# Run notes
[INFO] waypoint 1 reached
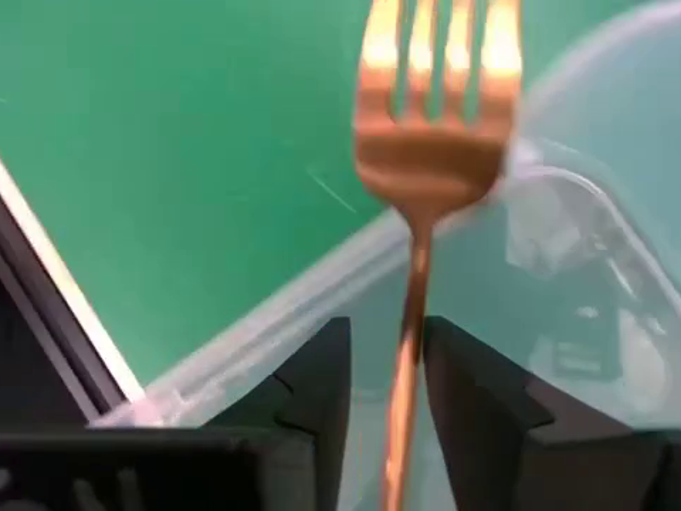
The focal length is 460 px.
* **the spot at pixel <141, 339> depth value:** 17.6 cm.
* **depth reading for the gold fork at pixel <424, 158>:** 10.1 cm.
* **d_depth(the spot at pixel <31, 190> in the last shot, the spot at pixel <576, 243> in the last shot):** 4.2 cm.
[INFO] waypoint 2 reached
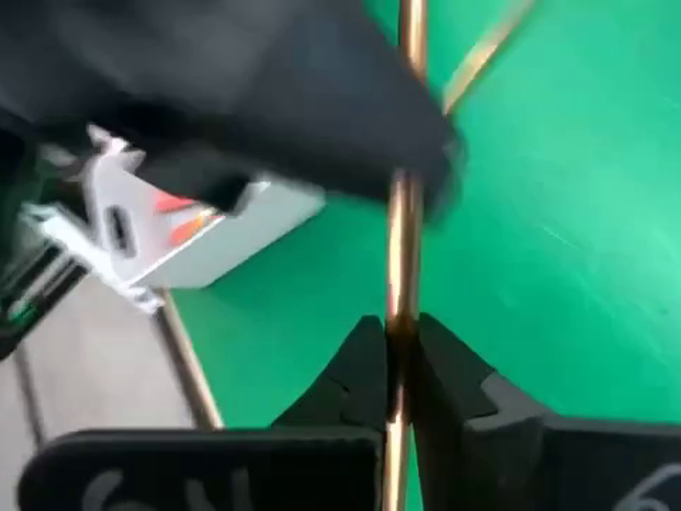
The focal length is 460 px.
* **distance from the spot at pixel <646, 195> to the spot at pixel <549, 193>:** 5.3 cm.
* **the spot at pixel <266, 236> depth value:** 35.8 cm.
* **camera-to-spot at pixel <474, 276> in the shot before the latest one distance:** 14.7 cm.
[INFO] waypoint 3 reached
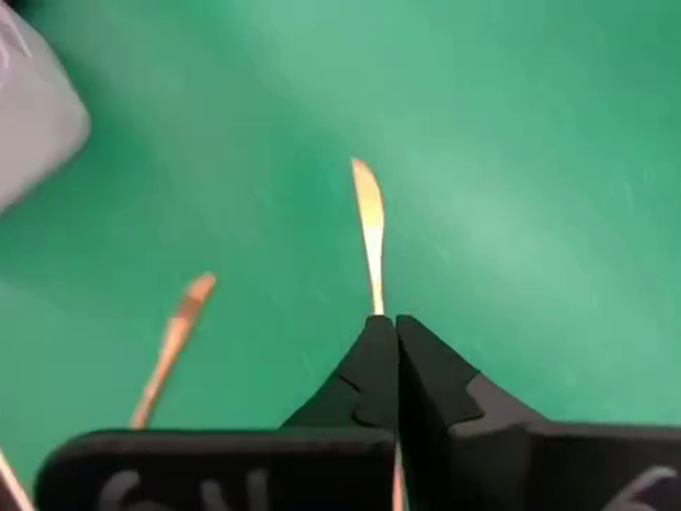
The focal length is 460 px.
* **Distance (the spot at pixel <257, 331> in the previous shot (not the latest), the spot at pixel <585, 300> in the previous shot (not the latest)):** 24.0 cm.
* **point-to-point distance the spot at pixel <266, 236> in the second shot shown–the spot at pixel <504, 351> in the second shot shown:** 19.1 cm.
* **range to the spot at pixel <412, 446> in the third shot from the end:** 14.8 cm.
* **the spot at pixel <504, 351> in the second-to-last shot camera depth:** 29.0 cm.
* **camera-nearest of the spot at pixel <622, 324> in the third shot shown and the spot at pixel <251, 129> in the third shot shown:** The spot at pixel <622, 324> in the third shot shown.
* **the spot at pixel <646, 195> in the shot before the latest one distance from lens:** 26.7 cm.
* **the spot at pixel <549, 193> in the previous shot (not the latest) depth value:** 29.1 cm.
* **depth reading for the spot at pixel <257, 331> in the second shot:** 37.5 cm.
